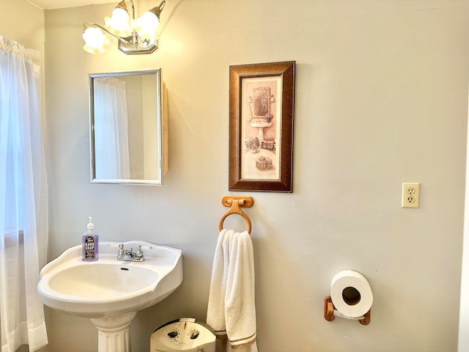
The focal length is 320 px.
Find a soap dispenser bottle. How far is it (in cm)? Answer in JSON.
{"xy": [89, 243], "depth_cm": 138.9}
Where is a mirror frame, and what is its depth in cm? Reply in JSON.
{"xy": [160, 127], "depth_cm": 131.6}
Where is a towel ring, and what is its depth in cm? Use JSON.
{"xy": [237, 208], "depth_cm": 131.1}
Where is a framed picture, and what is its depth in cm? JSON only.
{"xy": [261, 127], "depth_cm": 130.0}
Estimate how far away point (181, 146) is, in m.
1.377
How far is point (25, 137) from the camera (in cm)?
134.4
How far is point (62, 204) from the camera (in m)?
1.505
